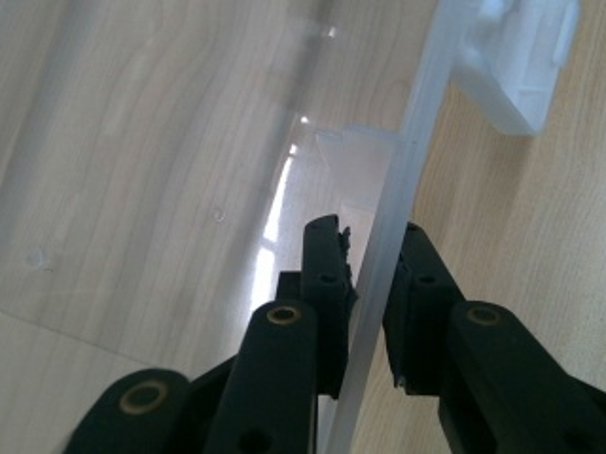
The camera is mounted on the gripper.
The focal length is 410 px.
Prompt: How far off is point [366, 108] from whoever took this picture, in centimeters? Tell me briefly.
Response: 18.4 cm from the camera.

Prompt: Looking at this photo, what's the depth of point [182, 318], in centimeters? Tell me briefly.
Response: 18.5 cm or so.

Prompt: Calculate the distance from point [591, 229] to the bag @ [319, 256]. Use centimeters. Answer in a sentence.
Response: I'd need a view that shows the bag, and this one doesn't.

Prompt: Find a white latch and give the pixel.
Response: [523, 57]

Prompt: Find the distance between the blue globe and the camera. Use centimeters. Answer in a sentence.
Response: I can't find the blue globe in this picture.

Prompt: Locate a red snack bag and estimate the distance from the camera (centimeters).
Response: I don't see the red snack bag anywhere in the frame.

